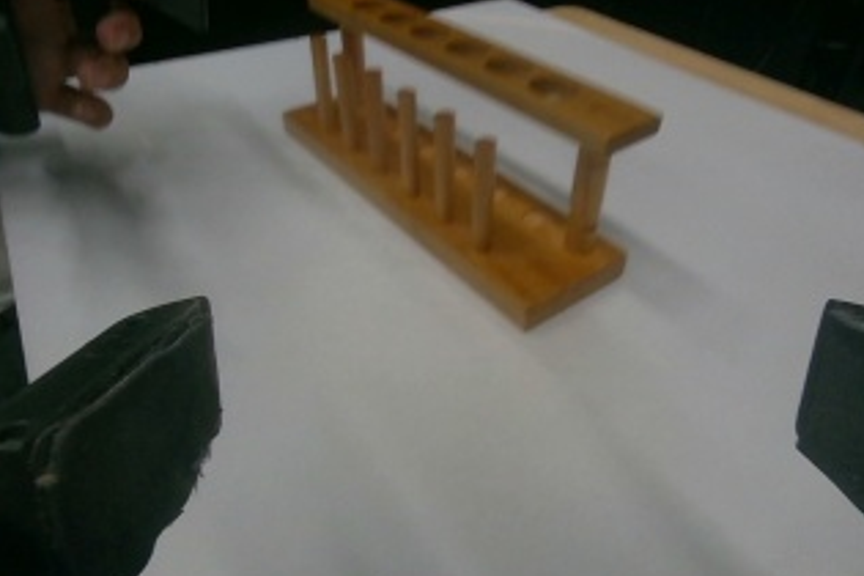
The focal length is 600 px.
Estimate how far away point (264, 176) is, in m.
0.366
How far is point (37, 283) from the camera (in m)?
0.290
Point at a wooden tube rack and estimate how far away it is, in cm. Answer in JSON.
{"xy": [530, 253], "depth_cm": 28.6}
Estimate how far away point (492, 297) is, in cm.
27.6
